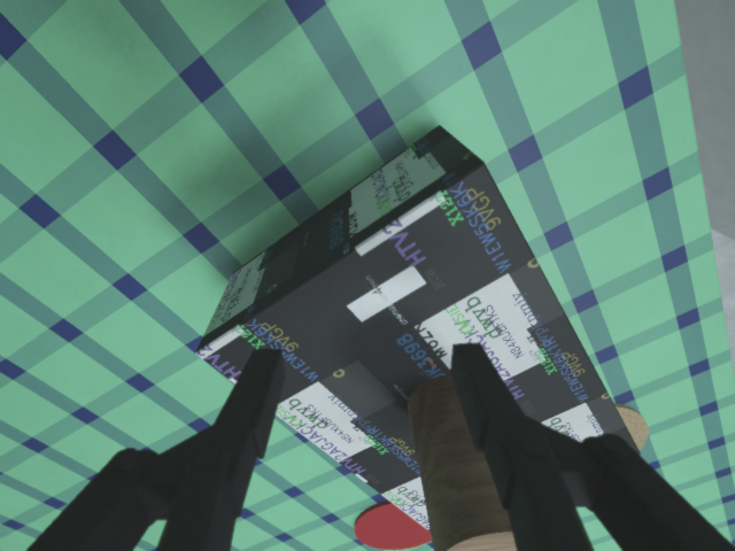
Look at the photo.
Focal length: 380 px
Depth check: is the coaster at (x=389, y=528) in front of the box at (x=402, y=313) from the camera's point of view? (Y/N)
N
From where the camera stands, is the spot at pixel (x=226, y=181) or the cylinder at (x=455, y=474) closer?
the cylinder at (x=455, y=474)
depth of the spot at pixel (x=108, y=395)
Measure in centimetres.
approx. 27.4 cm
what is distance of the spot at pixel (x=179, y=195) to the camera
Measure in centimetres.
approx. 20.3 cm
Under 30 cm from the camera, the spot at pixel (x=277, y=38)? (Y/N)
Y
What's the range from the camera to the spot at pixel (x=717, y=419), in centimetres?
approx. 33.0 cm
